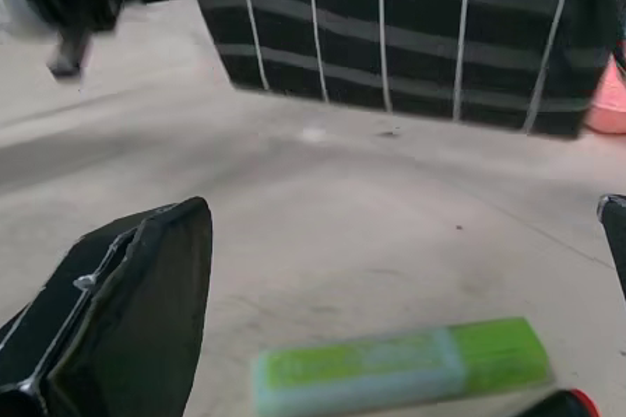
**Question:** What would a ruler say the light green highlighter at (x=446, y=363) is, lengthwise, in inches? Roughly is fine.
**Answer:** ~4 in

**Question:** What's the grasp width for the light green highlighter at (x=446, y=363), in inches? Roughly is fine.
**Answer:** ~1 in

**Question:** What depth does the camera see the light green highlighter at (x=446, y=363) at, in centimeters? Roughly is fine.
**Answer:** ~20 cm

